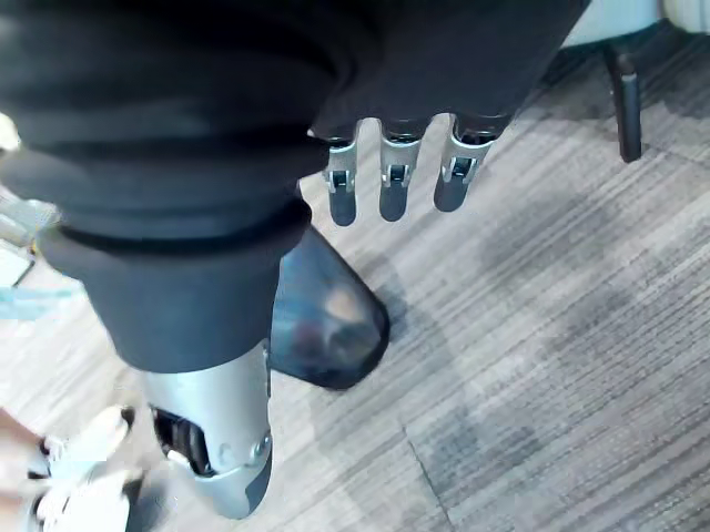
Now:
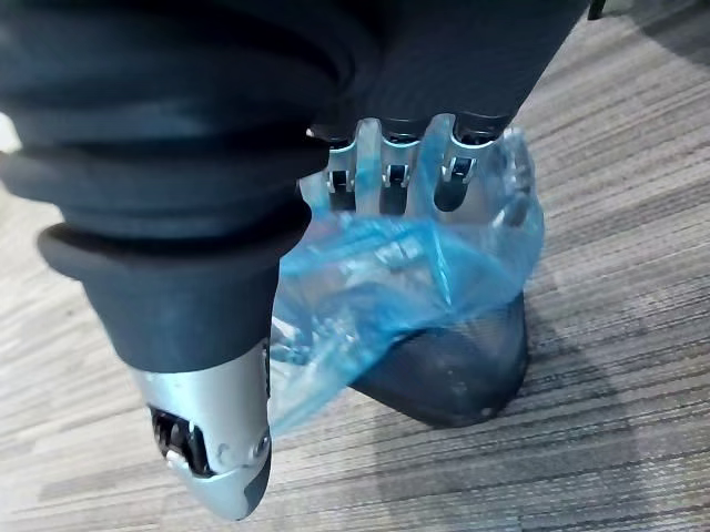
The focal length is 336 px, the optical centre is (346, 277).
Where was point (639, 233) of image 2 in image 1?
[425, 225]
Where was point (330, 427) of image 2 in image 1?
hidden
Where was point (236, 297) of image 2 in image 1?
on the gripper
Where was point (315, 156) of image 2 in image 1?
on the gripper
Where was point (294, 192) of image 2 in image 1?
on the gripper
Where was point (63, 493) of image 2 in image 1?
out of view
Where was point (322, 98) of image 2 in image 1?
on the gripper
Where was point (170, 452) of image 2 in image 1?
on the gripper
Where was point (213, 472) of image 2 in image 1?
on the gripper
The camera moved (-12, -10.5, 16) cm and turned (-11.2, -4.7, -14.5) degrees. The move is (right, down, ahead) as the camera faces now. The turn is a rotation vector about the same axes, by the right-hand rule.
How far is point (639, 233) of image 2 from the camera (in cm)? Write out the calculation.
Match in image 1: (425, 225)
Lens distortion: small
Without the rotation = (425, 225) rotated by (11.2, 4.7, 14.5) degrees = (479, 180)
Disparity in x = 479 - 639 = -160 px
Pixels from centre = 479 - 346 = 133 px
Depth = (focal length * move right - pixels from centre * move ahead) / disparity = (336 * (-12) - 133 * 16) / (-160) = (-4032 - 2128) / (-160) = -6160 / (-160) = 38.5 cm
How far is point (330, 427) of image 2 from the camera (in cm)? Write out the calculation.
Match in image 1: hidden, so can't triangulate
Depth by eye: about 44.0 cm
